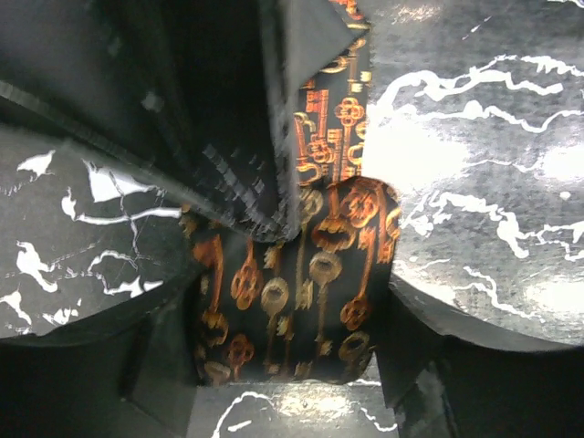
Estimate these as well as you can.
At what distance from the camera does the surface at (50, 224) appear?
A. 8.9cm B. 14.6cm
B

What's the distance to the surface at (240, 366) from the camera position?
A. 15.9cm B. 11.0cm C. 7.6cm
B

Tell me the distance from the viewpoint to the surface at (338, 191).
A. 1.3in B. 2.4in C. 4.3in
C

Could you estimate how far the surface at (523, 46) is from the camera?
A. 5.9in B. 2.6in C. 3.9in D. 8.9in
A

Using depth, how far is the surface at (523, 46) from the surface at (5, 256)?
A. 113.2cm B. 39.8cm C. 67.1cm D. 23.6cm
D

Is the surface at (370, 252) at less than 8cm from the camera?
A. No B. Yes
A

